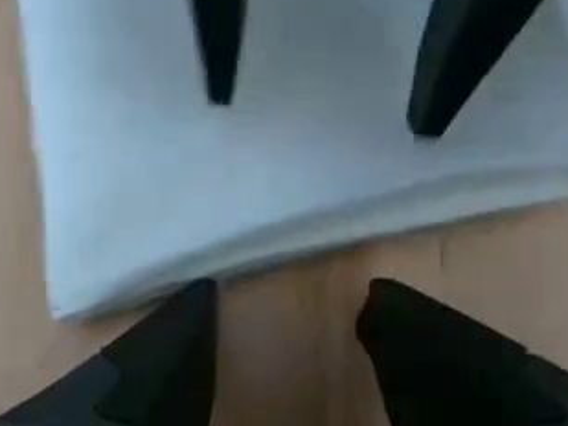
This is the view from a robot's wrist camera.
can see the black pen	No.
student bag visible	No.
the surface at (346, 257) camera distance	4 inches.
pixel of the napkin	(329, 109)
